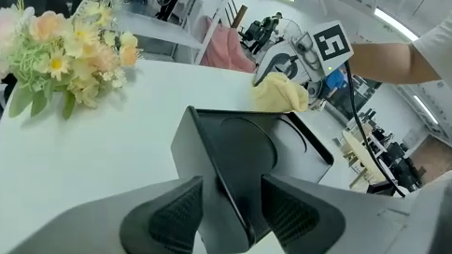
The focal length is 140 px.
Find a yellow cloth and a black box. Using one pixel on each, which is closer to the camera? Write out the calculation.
Yellow cloth: at (275, 94), depth ≈ 25.8 cm
Black box: at (232, 149), depth ≈ 12.1 cm
Compare the depths: 12.1 < 25.8
Closer to the camera: black box
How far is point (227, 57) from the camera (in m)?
1.487
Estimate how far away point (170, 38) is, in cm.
112.3
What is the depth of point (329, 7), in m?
2.959
